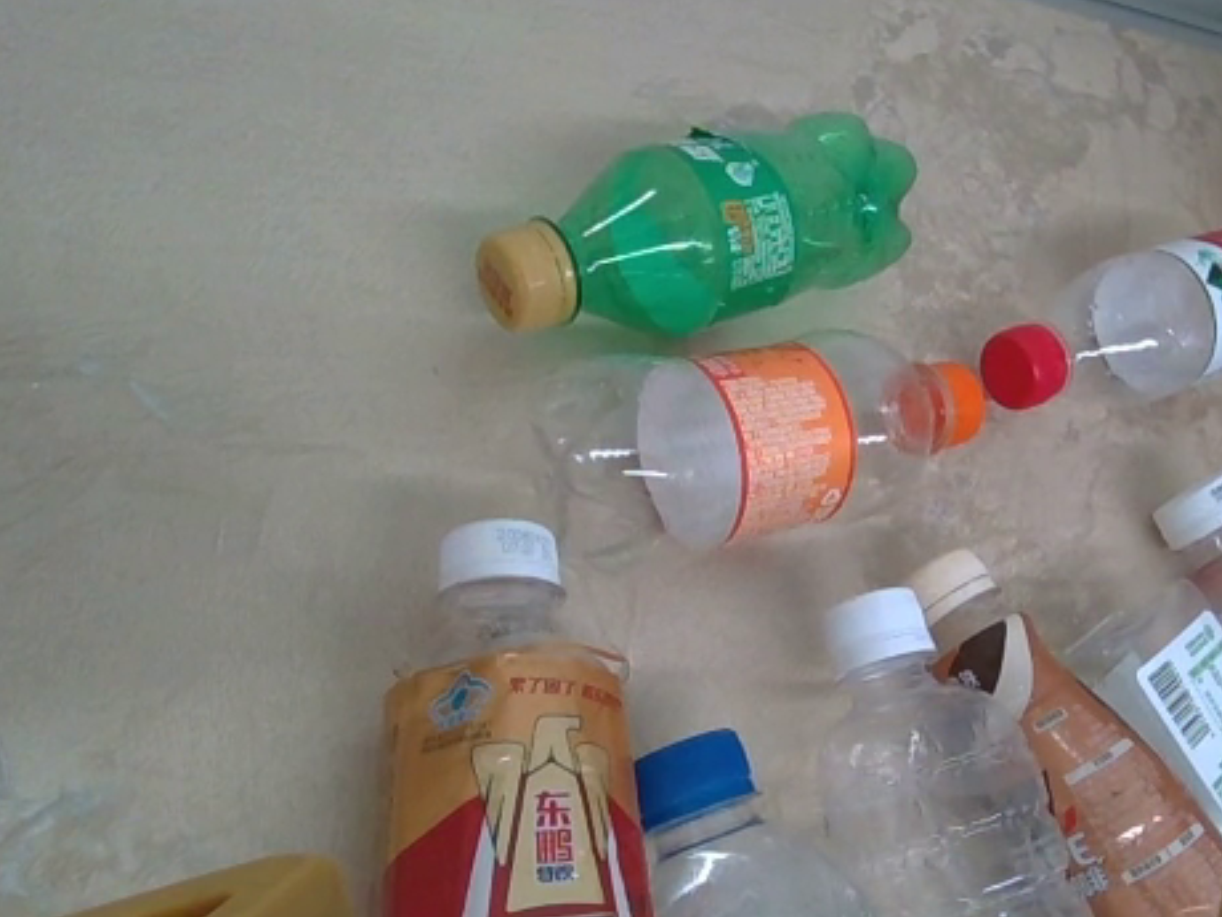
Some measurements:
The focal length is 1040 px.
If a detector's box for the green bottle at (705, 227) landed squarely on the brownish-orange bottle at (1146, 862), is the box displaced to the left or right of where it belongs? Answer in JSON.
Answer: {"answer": "right"}
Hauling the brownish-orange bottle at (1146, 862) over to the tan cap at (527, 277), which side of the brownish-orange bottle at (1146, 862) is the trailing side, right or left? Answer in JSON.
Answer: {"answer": "right"}
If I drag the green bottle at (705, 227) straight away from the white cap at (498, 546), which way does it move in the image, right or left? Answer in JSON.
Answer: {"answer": "right"}
